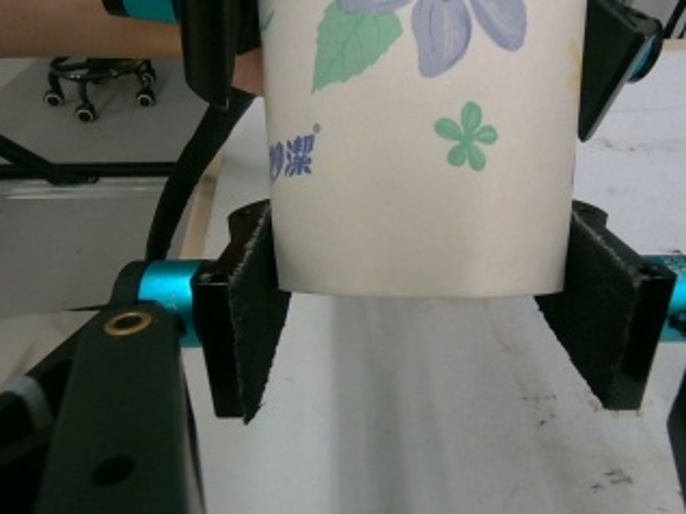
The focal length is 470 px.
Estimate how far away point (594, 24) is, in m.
0.11
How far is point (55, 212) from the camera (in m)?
1.34
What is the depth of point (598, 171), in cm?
32.0
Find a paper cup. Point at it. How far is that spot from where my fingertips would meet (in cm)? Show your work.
Where the fingertips would meet: at (412, 286), depth: about 11.2 cm
Paper cup: at (421, 89), depth: about 6.2 cm
Forward = object depth - fingertip depth = 6.2 - 11.2 = -5.0 cm
Right of the fingertips: about -0.3 cm
Down from the fingertips: about -2.9 cm
Total distance = sqrt(forward^2 + right^2 + down^2) = sqrt((-5.0)^2 + (-0.3)^2 + (-2.9)^2) = 5.8 cm
